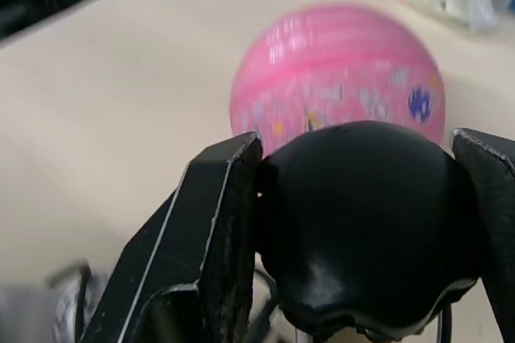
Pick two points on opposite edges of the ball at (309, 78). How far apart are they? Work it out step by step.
Actual size ~ 16.4 cm
Opposite edges: (232, 83), (438, 70)
Size in the image = sqrt((438 - 232)**2 + (83 - 70)**2) = 206 px
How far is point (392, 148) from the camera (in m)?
0.090
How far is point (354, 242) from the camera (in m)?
0.075
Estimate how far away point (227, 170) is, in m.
0.075
